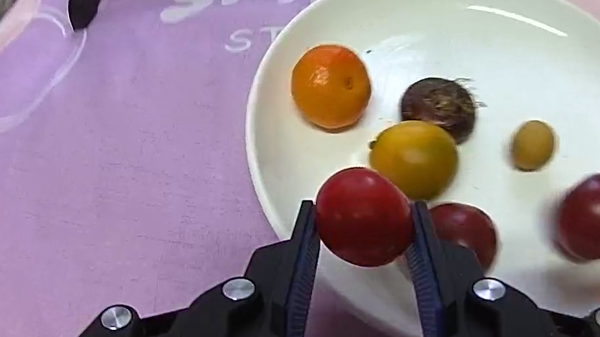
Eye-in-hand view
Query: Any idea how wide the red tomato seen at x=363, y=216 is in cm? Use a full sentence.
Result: Side to side, the width of the red tomato seen at x=363, y=216 is about 2.6 centimetres.
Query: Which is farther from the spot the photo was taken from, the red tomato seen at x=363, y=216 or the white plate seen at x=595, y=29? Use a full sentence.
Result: Comparing the white plate seen at x=595, y=29 and the red tomato seen at x=363, y=216, the more distant object is the white plate.
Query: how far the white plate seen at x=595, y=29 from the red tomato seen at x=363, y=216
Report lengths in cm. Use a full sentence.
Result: Taking depth into account, the white plate seen at x=595, y=29 and the red tomato seen at x=363, y=216 are 24.2 centimetres apart.
